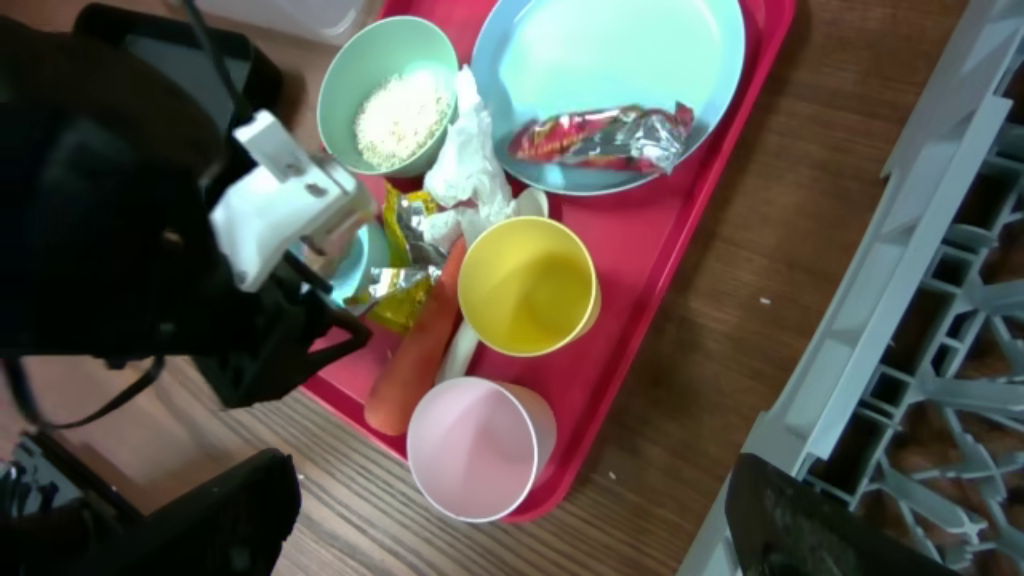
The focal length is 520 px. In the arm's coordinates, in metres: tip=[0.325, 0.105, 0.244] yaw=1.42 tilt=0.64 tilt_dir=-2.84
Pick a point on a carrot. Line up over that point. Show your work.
Carrot: pixel (404, 384)
Going straight down, the gripper lands at: (630, 394)
Offset right in the image ≈ -0.147 m
Offset up in the image ≈ 0.004 m
Image right, in the arm's axes = (cos(yaw), sin(yaw)) = (cos(1.42), sin(1.42)) = (0.150, 0.989)
Image up, in the arm's axes = (-sin(yaw), cos(yaw)) = (-0.989, 0.150)
Move = offset right × image right + offset up × image up = -0.147 × (0.150, 0.989) + 0.004 × (-0.989, 0.150) = (-0.026, -0.145) m
Goal = tip + move = (0.325, 0.105) + (-0.026, -0.145) = (0.299, -0.040) m
Distance to move = √((-0.026)² + (-0.145)²) = 0.147 m
Lined up before the move (within 0.02 m)? 0.147 ≥ 0.02, so no
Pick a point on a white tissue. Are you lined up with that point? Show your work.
White tissue: pixel (464, 178)
Going straight down, the gripper lands at: (630, 394)
Offset right in the image ≈ -0.094 m
Offset up in the image ≈ 0.134 m
Image right, in the arm's axes = (cos(yaw), sin(yaw)) = (cos(1.42), sin(1.42)) = (0.150, 0.989)
Image up, in the arm's axes = (-sin(yaw), cos(yaw)) = (-0.989, 0.150)
Move = offset right × image right + offset up × image up = -0.094 × (0.150, 0.989) + 0.134 × (-0.989, 0.150) = (-0.147, -0.073) m
Goal = tip + move = (0.325, 0.105) + (-0.147, -0.073) = (0.178, 0.032) m
Distance to move = √((-0.147)² + (-0.073)²) = 0.164 m
Lined up (within 0.02 m)? 0.164 ≥ 0.02, so no
